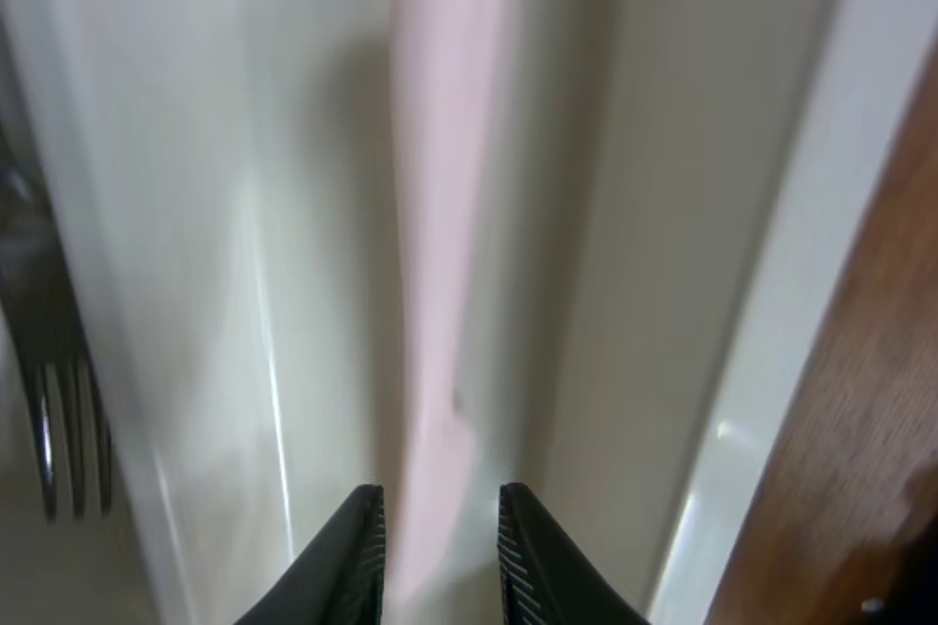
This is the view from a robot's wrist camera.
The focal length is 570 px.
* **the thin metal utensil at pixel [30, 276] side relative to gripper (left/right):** Left
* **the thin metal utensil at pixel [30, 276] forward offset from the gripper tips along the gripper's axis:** 37 mm
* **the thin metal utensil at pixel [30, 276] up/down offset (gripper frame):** Up by 28 mm
